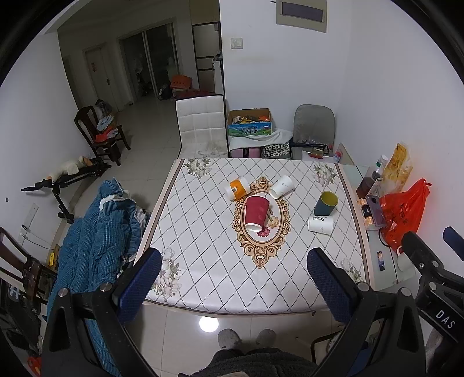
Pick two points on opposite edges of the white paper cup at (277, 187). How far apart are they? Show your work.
Physical span ≈ 10.4 cm
Edge pixels: (269, 193), (291, 180)
Span in the image = sqrt((291 - 269)^2 + (193 - 180)^2) = 26 px
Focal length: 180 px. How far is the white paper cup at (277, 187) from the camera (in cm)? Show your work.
Distance = focal length * physical span / span in the image = 180 * 10.4 / 26 = 72.0 cm
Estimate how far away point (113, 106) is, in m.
3.299
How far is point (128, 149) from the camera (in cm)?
228.1
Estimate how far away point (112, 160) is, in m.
2.041
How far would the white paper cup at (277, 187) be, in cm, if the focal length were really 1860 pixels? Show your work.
Distance = focal length * physical span / span in the image = 1860 * 10.4 / 26 = 744.0 cm
